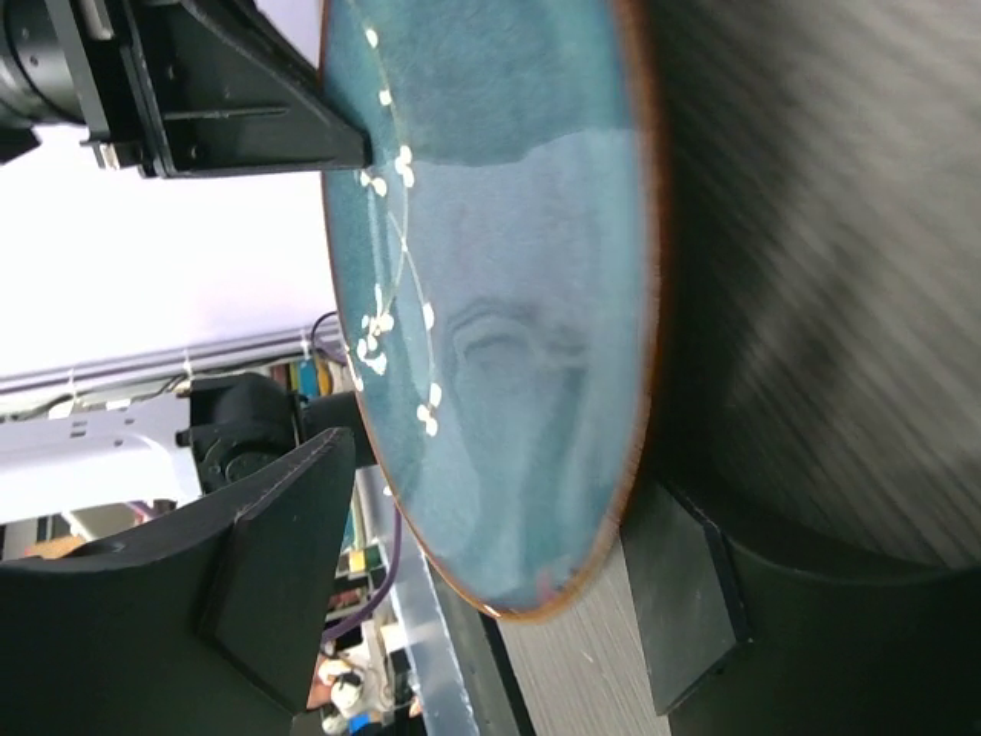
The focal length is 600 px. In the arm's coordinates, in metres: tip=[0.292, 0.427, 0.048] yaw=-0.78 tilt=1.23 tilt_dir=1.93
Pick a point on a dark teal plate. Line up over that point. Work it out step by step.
Dark teal plate: at (495, 246)
Where the gripper would land: (545, 426)
Gap right in the image ≈ -0.039 m
Gap up in the image ≈ 0.038 m
Image right, in the arm's axes = (cos(yaw), sin(yaw)) = (cos(-0.78), sin(-0.78)) = (0.711, -0.703)
Image up, in the arm's axes = (-sin(yaw), cos(yaw)) = (0.703, 0.711)
Move = gap right × image right + gap up × image up = -0.039 × (0.711, -0.703) + 0.038 × (0.703, 0.711) = (-0.001, 0.054) m
Target = tip + move = (0.292, 0.427) + (-0.001, 0.054) = (0.291, 0.481) m
Length of the move = √((-0.001)² + 0.054²) = 0.054 m
Already lined up (within 0.02 m)? 0.054 ≥ 0.02, so no
